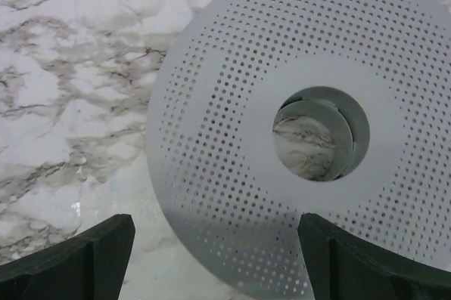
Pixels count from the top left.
Left/right direction to push the white perforated spool @ (233, 203) to the marble @ (71, 67): left.
Sliding the marble @ (71, 67) over to the white perforated spool @ (233, 203) would move it in the image in this vertical direction: down.
depth from camera, the marble @ (71, 67) vs the white perforated spool @ (233, 203): farther
